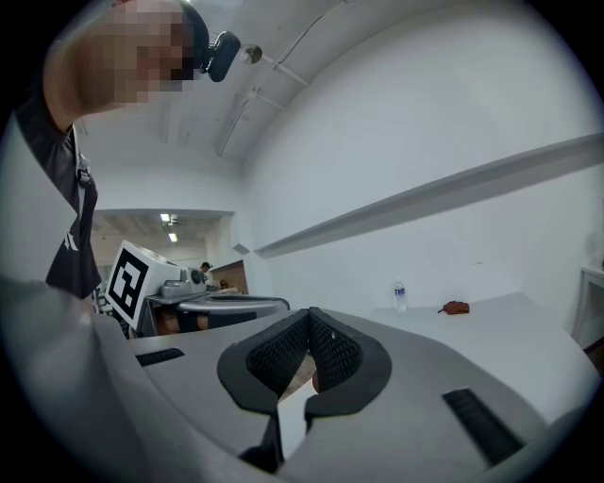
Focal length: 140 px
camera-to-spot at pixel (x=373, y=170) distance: 0.70 metres
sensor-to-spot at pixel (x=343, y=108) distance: 0.78 metres
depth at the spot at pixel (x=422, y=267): 0.66 metres
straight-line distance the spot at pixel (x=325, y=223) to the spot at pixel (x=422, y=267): 0.67 metres
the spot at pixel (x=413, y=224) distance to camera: 0.68 metres
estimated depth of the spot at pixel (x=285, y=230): 1.26 metres
